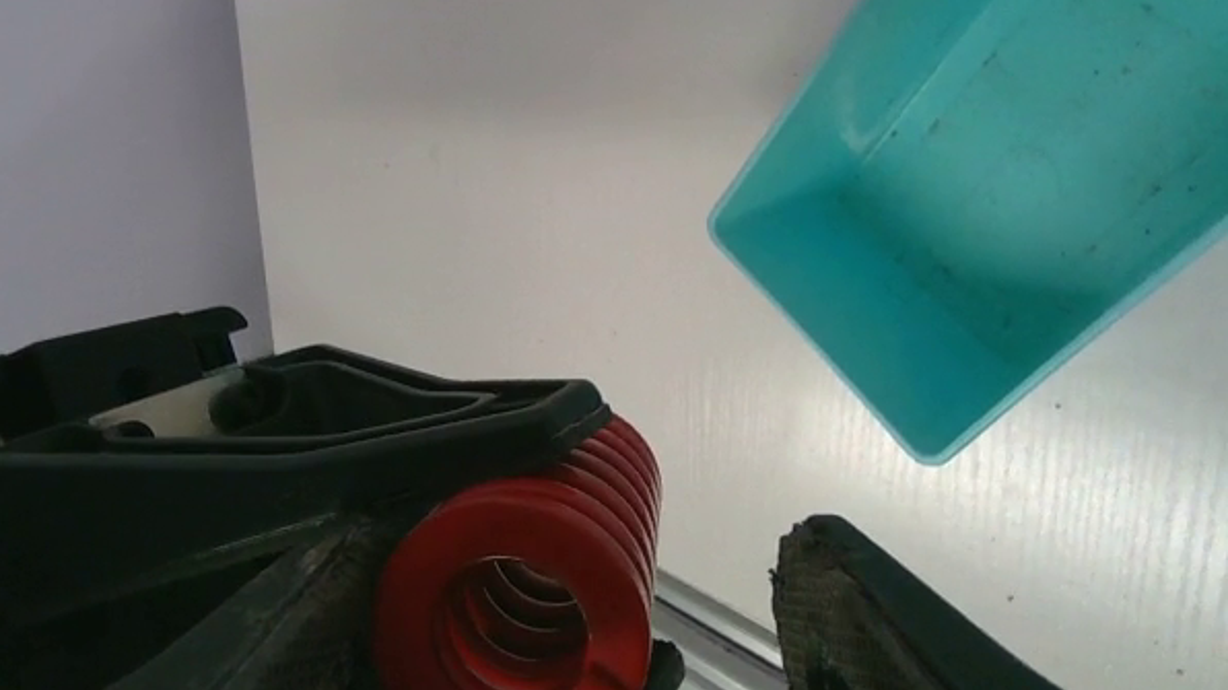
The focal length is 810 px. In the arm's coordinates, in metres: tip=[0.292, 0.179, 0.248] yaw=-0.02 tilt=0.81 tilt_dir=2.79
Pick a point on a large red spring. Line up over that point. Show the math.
Large red spring: pixel (518, 604)
Spot straight below the gripper: (1093, 261)
Error right in the image ≈ -0.005 m
Error up in the image ≈ -0.006 m
Image right, in the arm's axes = (cos(yaw), sin(yaw)) = (cos(-0.02), sin(-0.02)) = (1.000, -0.020)
Image up, in the arm's axes = (-sin(yaw), cos(yaw)) = (0.020, 1.000)
Move = error right · image right + error up · image up = -0.005 · (1.000, -0.020) + (-0.006) · (0.020, 1.000) = (-0.005, -0.006) m
Goal = tip + move = (0.292, 0.179) + (-0.005, -0.006) = (0.287, 0.173) m
Distance to move = √((-0.005)² + (-0.006)²) = 0.008 m
Already lined up (within 0.02 m)? 0.008 < 0.02, so yes
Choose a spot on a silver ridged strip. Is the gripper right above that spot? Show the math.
Silver ridged strip: pixel (734, 641)
Spot straight below the gripper: (1093, 261)
Error right in the image ≈ -0.134 m
Error up in the image ≈ -0.214 m
Image right, in the arm's axes = (cos(yaw), sin(yaw)) = (cos(-0.02), sin(-0.02)) = (1.000, -0.020)
Image up, in the arm's axes = (-sin(yaw), cos(yaw)) = (0.020, 1.000)
Move = error right · image right + error up · image up = -0.134 · (1.000, -0.020) + (-0.214) · (0.020, 1.000) = (-0.138, -0.211) m
Goal = tip + move = (0.292, 0.179) + (-0.138, -0.211) = (0.154, -0.032) m
Distance to move = √((-0.138)² + (-0.211)²) = 0.252 m
Lined up (within 0.02 m)? 0.252 ≥ 0.02, so no
